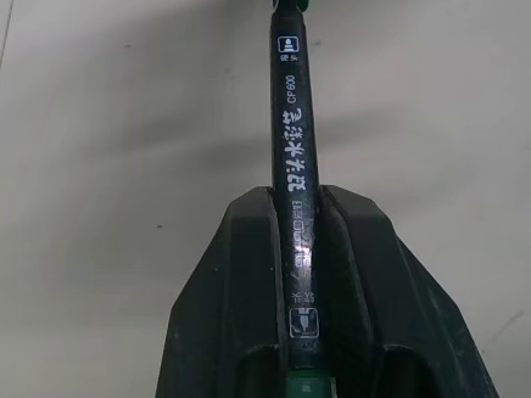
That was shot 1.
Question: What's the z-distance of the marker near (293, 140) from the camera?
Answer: Roughly 98 mm.

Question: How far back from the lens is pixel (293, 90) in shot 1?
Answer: Approximately 104 mm.

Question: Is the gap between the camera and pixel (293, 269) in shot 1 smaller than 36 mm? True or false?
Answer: false

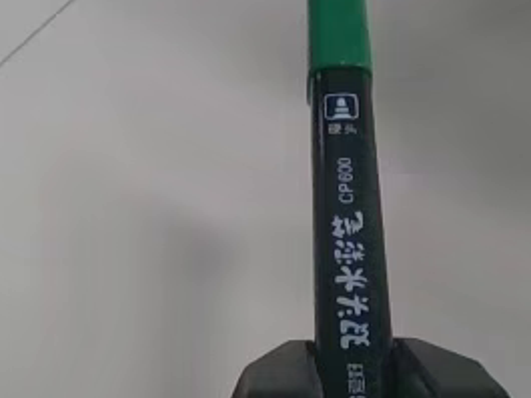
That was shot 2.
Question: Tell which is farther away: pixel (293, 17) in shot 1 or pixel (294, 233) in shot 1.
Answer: That's pixel (293, 17) in shot 1.

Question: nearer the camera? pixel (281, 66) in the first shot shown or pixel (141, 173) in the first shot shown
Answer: That would be pixel (281, 66) in the first shot shown.

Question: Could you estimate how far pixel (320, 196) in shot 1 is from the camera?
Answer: The depth is 91 mm.

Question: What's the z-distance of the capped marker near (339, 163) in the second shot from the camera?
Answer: 108 mm or so.

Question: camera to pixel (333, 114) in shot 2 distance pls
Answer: Roughly 113 mm from the viewpoint.

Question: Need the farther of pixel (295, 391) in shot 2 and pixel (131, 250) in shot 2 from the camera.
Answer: Pixel (131, 250) in shot 2 is further.

